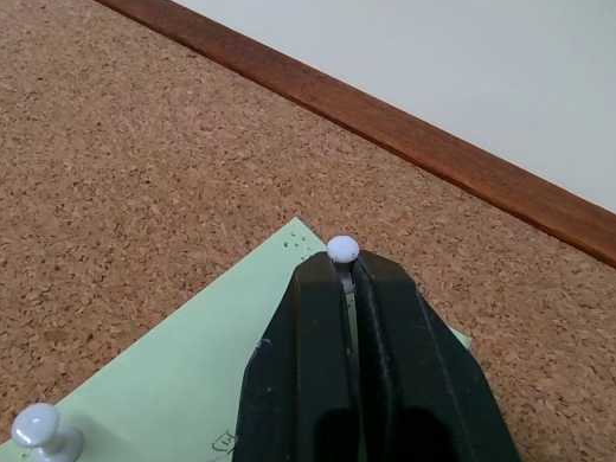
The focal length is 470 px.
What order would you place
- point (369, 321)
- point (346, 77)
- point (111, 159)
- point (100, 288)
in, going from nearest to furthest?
point (369, 321)
point (100, 288)
point (111, 159)
point (346, 77)

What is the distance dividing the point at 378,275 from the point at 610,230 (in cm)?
8.6

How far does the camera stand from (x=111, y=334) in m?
0.093

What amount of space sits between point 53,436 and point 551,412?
95 mm

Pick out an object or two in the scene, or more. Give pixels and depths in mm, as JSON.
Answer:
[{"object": "green note", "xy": [177, 432], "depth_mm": 83}, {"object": "white pushpin", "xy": [344, 250], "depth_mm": 98}]

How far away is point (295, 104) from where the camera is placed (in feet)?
0.489

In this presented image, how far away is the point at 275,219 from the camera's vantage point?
0.118 meters

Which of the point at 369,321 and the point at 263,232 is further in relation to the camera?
the point at 263,232

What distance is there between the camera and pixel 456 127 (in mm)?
165

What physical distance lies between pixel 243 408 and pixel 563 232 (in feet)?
0.341

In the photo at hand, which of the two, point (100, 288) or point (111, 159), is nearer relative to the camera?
point (100, 288)

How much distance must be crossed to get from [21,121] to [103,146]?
0.026 m

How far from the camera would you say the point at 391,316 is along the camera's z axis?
0.231 ft

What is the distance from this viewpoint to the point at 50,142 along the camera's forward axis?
0.124m

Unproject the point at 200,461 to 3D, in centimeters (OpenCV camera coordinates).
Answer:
(-1.9, 4.0, 8.1)

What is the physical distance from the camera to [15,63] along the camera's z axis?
0.143 meters

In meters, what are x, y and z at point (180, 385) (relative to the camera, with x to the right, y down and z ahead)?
(-0.024, 0.030, 0.089)

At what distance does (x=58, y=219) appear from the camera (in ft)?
0.356
